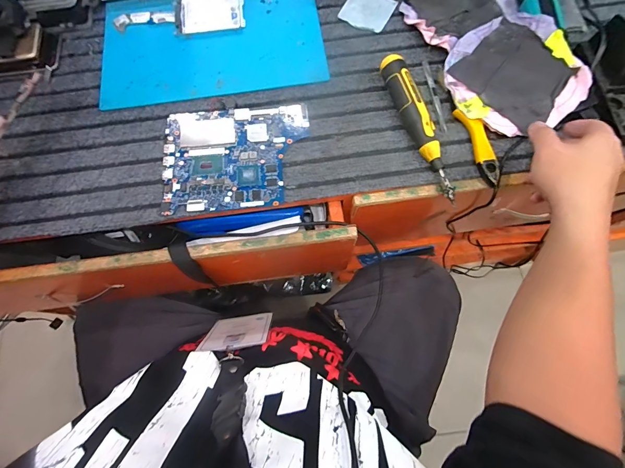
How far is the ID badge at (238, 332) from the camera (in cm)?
48.3
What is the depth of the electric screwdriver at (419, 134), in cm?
45.0
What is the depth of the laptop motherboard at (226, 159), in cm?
46.6
